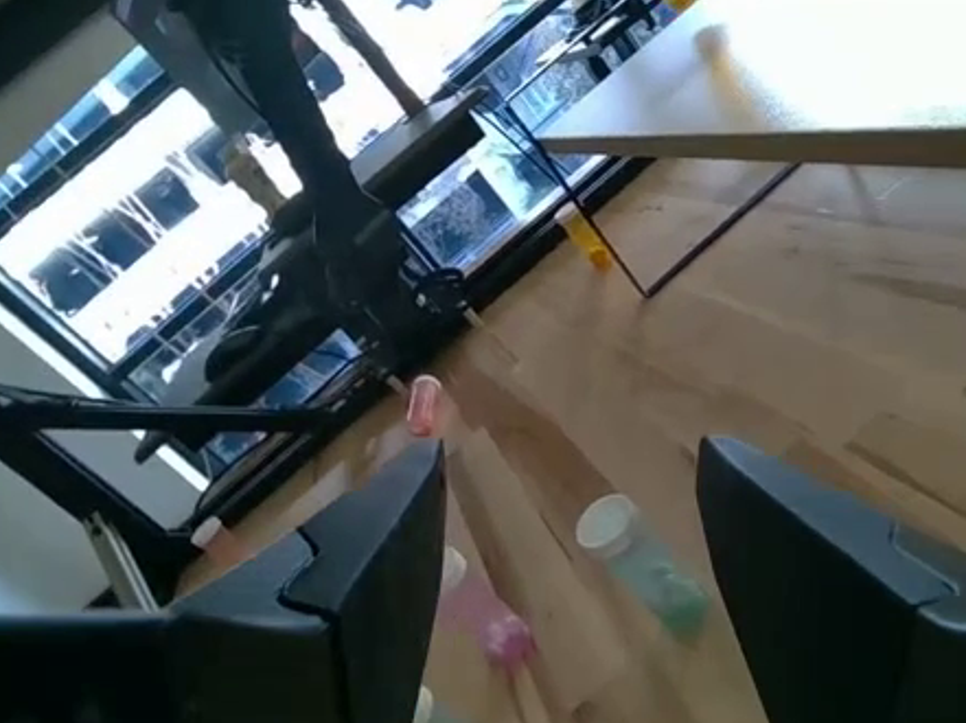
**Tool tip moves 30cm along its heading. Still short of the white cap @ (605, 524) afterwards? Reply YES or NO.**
NO

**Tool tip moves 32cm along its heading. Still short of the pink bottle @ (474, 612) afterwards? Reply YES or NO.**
NO

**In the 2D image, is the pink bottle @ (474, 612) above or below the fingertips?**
In the 2D image, the pink bottle @ (474, 612) is below the fingertips.

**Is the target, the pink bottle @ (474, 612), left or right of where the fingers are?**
The answer is left.

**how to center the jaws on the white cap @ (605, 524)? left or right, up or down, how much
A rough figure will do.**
Jog 2cm right and 11cm down.

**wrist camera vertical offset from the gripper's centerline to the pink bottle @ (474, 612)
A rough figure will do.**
Looks like 22cm down.

